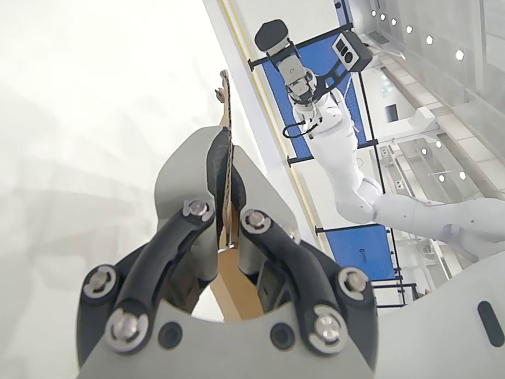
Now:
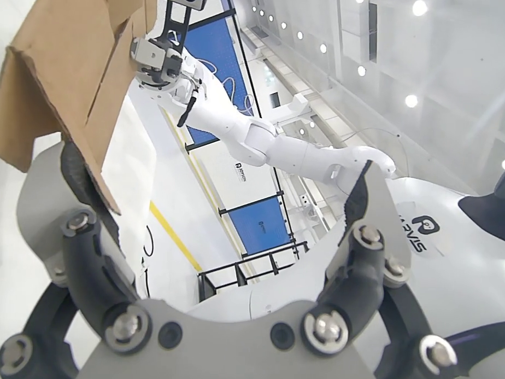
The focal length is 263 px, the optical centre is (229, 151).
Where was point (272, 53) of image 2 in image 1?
[393, 61]
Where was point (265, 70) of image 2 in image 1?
[383, 80]
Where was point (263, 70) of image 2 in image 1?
[380, 80]
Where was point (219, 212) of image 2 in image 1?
[316, 230]
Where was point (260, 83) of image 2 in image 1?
[375, 94]
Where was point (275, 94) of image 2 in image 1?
[393, 106]
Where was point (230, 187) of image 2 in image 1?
[332, 204]
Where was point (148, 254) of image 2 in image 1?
hidden
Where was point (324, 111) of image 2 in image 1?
[456, 130]
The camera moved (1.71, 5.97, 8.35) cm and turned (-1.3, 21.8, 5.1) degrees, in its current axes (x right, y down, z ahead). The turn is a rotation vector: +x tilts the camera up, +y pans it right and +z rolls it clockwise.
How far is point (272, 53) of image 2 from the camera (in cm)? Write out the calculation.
In image 1: (393, 61)
Lens distortion: small
With the camera's turn undone = (393, 61) rotated by (1.3, -21.8, -5.1) degrees = (270, 58)
Parallax in y = 58 − 53 = 5 px, too small to triangulate
Estimated depth ≈ 654.5 cm
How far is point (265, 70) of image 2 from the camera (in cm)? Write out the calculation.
In image 1: (383, 80)
Lens distortion: small
With the camera's turn undone = (383, 80) rotated by (1.3, -21.8, -5.1) degrees = (263, 75)
Parallax in y = 75 − 70 = 5 px, too small to triangulate
Estimated depth ≈ 622.7 cm
